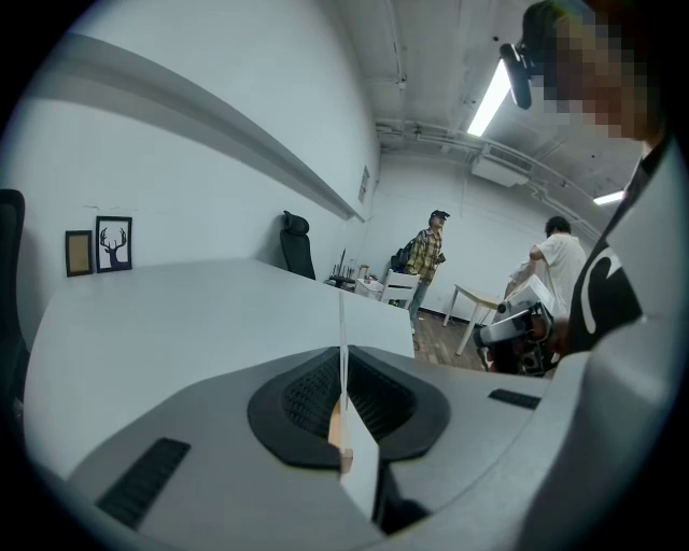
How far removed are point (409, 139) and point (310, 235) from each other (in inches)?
95.35

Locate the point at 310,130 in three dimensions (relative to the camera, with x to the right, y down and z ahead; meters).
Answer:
(-0.218, -0.970, 0.885)

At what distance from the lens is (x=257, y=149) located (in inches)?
28.89

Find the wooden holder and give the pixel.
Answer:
(335, 422)

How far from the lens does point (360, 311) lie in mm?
595

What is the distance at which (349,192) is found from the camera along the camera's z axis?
1789mm

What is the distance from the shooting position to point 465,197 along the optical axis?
2316 millimetres

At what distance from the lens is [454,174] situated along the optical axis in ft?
7.567

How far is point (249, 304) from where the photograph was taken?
445 millimetres

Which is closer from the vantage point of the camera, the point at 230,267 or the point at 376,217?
the point at 230,267

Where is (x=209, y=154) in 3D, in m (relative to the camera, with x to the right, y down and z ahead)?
(-0.610, -0.545, 0.516)

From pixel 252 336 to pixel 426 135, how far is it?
10.417 feet

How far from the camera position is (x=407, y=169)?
255.7 cm

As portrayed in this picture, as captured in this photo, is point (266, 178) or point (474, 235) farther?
point (474, 235)

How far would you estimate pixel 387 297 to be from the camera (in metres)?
1.233

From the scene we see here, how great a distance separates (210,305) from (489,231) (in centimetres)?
360.8

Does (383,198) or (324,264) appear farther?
(383,198)

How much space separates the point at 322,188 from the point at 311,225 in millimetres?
368

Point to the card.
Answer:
(341, 322)
